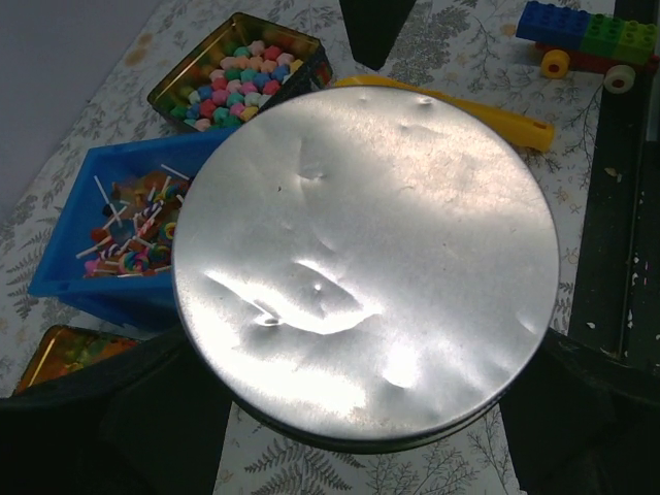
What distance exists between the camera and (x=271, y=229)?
0.095 metres

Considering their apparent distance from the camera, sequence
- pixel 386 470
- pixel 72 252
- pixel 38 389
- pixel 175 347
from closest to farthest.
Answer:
pixel 38 389
pixel 175 347
pixel 386 470
pixel 72 252

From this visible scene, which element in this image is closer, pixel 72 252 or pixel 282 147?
pixel 282 147

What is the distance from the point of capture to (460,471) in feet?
1.033

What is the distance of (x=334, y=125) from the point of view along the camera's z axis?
0.104 meters

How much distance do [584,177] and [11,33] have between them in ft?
2.337

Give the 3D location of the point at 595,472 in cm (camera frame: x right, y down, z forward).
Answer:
(4.6, 3.9, 7.1)

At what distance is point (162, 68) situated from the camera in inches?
27.19

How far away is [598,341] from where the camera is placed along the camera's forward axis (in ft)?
1.075

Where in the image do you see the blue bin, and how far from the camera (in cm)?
[111,299], 38.8 cm

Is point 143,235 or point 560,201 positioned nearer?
point 560,201

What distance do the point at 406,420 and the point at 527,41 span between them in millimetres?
529

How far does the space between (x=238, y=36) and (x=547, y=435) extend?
646 millimetres

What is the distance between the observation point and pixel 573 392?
0.079 metres

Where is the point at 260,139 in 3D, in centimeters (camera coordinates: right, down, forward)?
(-1.6, -2.5, 10.4)

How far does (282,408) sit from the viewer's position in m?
0.082

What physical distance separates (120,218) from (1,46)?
1.188ft

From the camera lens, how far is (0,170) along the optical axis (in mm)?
629
